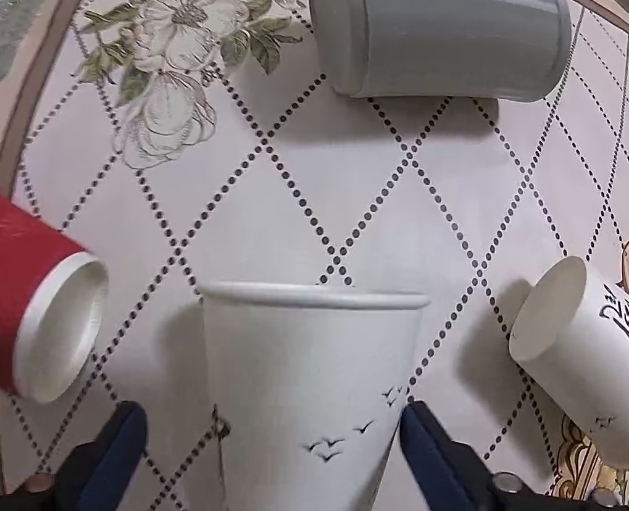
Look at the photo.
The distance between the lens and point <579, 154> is 0.19 m.
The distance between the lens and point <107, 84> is 0.17 m.
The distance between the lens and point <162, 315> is 0.15 m.
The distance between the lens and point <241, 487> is 0.10 m.
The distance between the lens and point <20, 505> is 0.05 m.
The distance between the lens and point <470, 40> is 0.12 m.
